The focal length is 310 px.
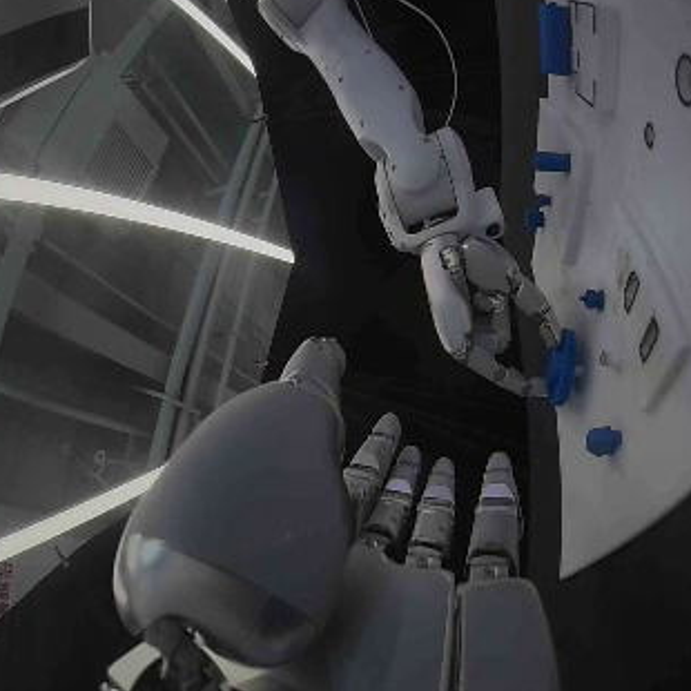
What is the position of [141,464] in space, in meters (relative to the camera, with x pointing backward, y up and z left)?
(-2.093, -0.806, 1.689)

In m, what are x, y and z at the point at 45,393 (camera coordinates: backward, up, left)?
(-1.420, -0.250, 2.039)

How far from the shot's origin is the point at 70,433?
1705 millimetres

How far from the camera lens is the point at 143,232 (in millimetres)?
2042

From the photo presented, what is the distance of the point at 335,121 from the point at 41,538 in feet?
6.958

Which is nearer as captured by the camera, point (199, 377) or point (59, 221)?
point (59, 221)

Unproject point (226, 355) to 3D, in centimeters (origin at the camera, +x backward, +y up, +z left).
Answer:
(-254.2, -6.7, 104.7)

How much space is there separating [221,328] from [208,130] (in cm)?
152.2

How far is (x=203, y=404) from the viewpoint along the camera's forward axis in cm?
238.5

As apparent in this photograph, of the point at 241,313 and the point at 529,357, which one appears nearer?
the point at 529,357

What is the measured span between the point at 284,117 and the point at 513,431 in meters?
1.453

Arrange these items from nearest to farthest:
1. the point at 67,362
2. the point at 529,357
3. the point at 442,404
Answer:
1. the point at 529,357
2. the point at 442,404
3. the point at 67,362

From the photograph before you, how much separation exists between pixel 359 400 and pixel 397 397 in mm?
158

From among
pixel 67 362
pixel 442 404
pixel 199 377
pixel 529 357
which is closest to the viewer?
pixel 529 357

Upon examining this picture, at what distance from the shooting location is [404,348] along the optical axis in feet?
4.224

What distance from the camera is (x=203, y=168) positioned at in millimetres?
2441

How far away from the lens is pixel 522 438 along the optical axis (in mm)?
952

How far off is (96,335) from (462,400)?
2.191 m

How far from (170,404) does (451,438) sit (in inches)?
77.50

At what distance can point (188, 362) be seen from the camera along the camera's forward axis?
222.5 centimetres

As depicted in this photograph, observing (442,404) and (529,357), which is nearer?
(529,357)

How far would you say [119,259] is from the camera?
187.8 centimetres

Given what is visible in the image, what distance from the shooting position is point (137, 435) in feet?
6.843
